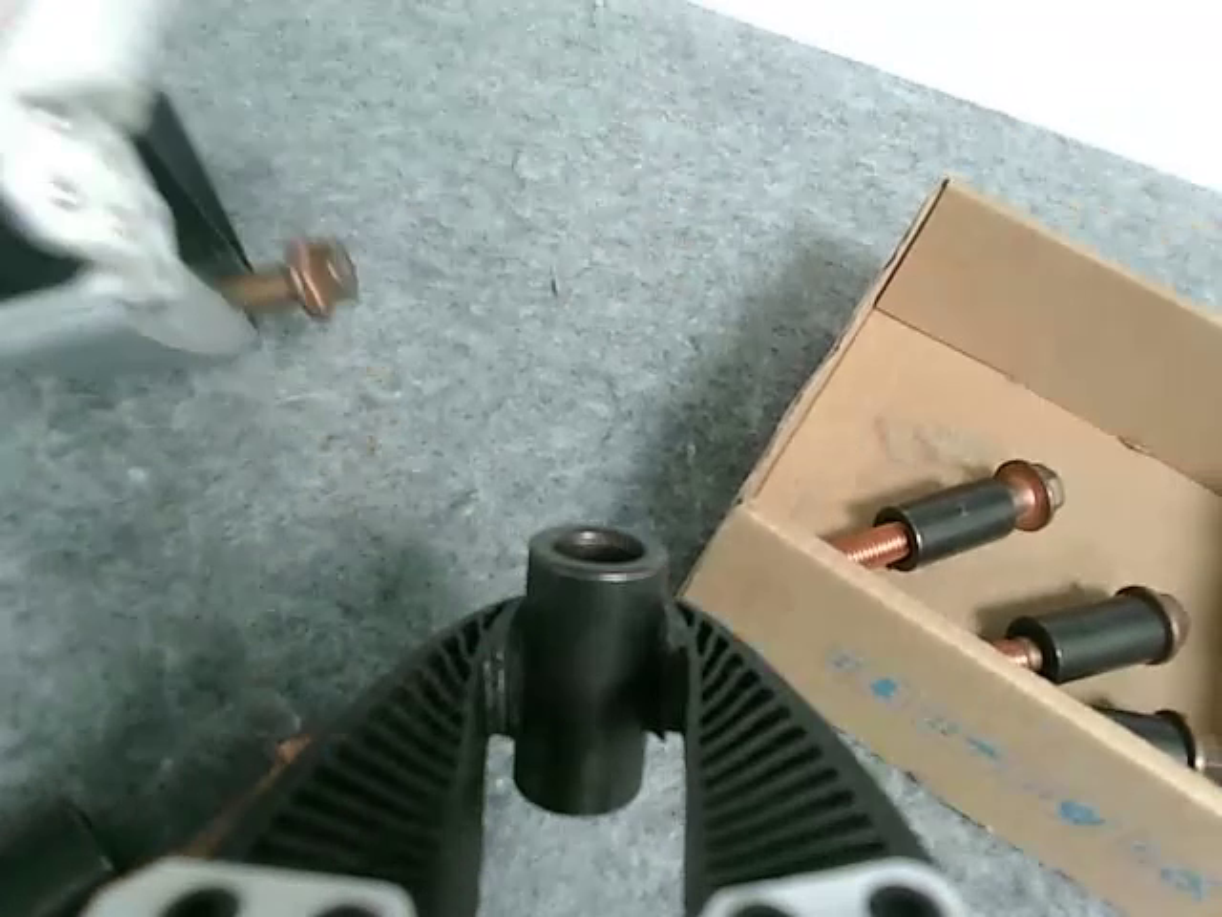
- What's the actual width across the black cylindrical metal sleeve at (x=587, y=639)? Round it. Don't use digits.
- two centimetres
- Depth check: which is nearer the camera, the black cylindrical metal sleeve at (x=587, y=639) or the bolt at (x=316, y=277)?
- the black cylindrical metal sleeve
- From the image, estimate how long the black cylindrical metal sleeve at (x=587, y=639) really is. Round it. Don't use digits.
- four centimetres
